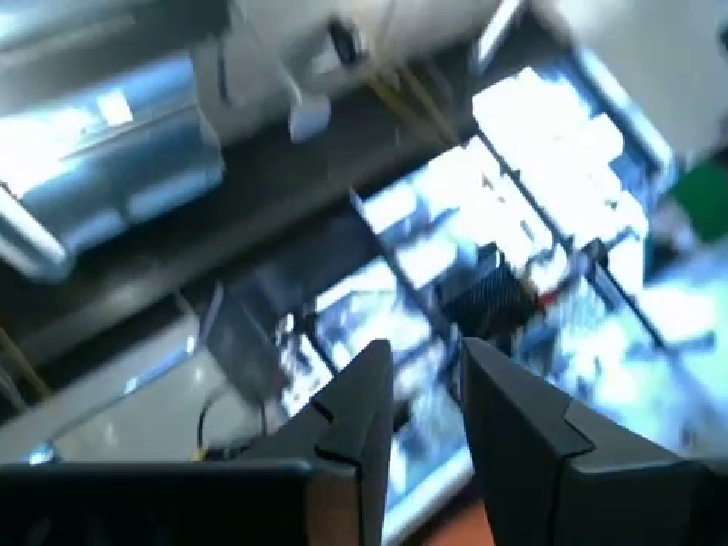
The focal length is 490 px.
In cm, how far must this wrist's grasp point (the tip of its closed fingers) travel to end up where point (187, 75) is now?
265.8

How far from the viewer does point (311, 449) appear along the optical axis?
0.060 metres

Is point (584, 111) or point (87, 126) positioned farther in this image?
point (584, 111)

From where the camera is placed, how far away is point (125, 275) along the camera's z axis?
111.24 inches

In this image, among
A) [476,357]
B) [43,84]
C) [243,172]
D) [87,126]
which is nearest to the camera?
[476,357]

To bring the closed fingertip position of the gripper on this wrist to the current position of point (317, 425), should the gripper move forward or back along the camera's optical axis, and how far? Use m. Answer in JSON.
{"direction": "back", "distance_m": 0.042}

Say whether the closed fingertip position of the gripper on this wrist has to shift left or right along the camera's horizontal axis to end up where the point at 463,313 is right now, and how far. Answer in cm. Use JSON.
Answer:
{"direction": "right", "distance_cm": 57.0}

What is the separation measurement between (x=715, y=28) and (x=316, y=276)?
2.934 meters

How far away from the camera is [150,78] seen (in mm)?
2310

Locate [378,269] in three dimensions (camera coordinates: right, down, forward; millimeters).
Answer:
(95, -22, 3093)

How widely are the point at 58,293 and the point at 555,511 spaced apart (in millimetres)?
3182

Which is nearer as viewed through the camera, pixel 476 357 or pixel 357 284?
pixel 476 357

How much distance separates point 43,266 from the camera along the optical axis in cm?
227.9

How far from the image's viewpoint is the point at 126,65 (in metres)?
2.199

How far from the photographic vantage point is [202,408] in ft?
8.930

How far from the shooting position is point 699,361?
106.46 inches

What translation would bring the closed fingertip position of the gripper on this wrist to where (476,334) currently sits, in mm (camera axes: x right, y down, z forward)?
(632, 332, 2674)

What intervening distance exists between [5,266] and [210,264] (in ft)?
3.522

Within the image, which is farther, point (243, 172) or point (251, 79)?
point (243, 172)

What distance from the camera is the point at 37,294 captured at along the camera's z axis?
8.956 ft

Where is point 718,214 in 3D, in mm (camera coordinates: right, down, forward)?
(2218, -365, 2977)

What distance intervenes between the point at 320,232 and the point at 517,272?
1.273m

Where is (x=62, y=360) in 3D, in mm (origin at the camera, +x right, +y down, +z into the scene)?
(-1622, 472, 2694)

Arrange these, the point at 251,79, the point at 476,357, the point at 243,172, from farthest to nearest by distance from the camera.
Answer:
the point at 243,172 → the point at 251,79 → the point at 476,357

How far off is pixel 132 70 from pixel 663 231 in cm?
321.9

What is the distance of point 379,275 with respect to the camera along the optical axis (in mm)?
3085

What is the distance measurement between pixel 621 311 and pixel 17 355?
367.6 centimetres
